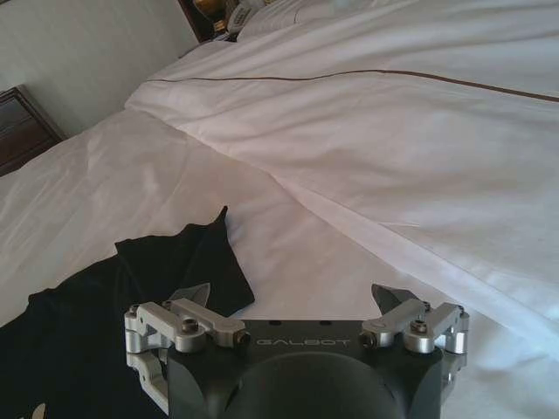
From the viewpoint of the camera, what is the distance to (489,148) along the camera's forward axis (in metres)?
0.29

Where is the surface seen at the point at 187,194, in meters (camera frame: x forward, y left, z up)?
(0.564, 0.146, 0.030)

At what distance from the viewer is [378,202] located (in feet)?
1.04

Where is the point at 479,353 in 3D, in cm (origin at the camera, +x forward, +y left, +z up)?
(23.1, -13.9, -9.7)

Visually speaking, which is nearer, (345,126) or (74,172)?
(345,126)

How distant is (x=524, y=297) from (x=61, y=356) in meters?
0.45

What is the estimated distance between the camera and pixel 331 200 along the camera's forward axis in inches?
13.83

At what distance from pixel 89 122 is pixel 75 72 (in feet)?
1.42

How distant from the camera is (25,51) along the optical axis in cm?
273.4

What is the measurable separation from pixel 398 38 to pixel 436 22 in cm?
4.7

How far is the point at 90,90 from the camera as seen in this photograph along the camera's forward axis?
3.04m

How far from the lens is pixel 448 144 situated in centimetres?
31.1

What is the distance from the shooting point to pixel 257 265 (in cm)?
38.3

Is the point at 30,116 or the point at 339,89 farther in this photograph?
the point at 30,116

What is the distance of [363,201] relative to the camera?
12.89 inches

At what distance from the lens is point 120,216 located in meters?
0.61

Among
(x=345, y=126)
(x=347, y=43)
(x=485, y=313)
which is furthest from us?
(x=347, y=43)

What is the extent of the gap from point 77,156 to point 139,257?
85.9 centimetres

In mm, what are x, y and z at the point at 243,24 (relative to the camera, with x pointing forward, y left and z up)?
(1905, 183, 1051)

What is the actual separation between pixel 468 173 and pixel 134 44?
137.82 inches

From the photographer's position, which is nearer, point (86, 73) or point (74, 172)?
point (74, 172)

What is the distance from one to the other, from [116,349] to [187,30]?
354.0 centimetres

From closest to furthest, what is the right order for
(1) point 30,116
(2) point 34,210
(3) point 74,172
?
(2) point 34,210 < (3) point 74,172 < (1) point 30,116
